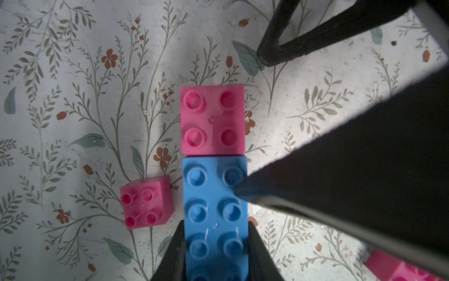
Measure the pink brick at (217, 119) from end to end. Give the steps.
Physical size ~ 3.1 cm
Edges: (180, 120), (244, 119)
Size in the image = sqrt((244 - 180)**2 + (120 - 119)**2) = 64 px
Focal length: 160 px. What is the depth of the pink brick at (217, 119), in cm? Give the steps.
Depth = focal length * physical size / size in the image = 160 * 3.1 / 64 = 7.8 cm
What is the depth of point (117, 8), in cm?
13.3
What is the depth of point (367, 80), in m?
0.128
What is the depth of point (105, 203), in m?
0.141
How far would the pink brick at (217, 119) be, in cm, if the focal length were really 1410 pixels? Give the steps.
Depth = focal length * physical size / size in the image = 1410 * 3.1 / 64 = 68.3 cm
